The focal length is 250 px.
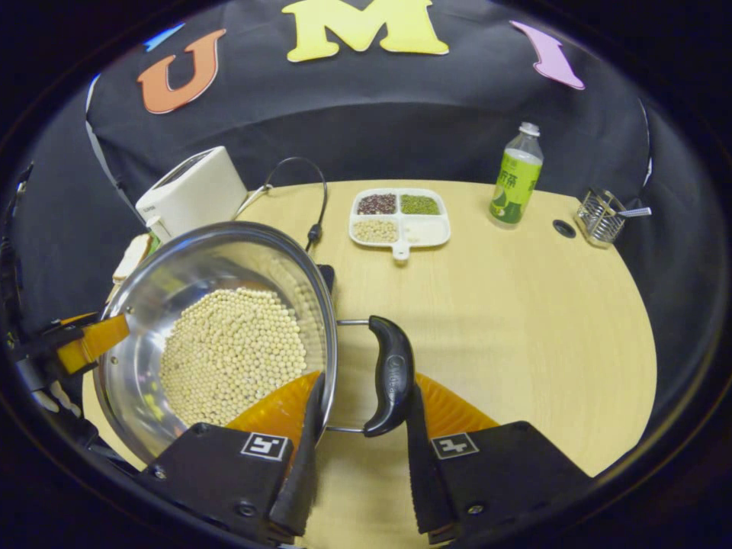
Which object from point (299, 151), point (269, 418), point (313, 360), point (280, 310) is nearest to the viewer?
point (269, 418)

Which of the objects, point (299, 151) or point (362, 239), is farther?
point (299, 151)

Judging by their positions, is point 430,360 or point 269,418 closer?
point 269,418

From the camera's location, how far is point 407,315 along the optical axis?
29.2cm

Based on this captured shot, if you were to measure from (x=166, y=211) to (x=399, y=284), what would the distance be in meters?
0.38

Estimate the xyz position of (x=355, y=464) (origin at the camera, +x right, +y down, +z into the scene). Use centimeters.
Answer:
(-0.8, 21.4, 17.2)

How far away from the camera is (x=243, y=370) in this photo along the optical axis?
17.4 centimetres

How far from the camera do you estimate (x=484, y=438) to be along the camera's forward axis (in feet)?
0.20

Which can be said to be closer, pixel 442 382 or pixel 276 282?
pixel 276 282

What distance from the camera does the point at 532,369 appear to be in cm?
22.2

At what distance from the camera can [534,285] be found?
11.72 inches

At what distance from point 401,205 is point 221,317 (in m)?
0.34

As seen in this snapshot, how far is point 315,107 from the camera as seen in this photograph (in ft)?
1.38

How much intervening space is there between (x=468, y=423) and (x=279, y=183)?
0.67 metres

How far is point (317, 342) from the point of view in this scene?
169 millimetres

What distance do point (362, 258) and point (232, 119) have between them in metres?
0.52

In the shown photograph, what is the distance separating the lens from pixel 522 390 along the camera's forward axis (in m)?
0.21

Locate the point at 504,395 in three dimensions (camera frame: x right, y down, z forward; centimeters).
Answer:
(15.7, 15.1, 21.0)

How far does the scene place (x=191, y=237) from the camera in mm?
194

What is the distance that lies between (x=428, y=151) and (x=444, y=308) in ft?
1.47

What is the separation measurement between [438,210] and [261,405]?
15.78 inches

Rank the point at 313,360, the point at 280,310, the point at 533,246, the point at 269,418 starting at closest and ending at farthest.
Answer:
the point at 269,418
the point at 313,360
the point at 280,310
the point at 533,246

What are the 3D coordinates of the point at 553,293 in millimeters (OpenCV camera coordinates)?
(278, 29, 283)
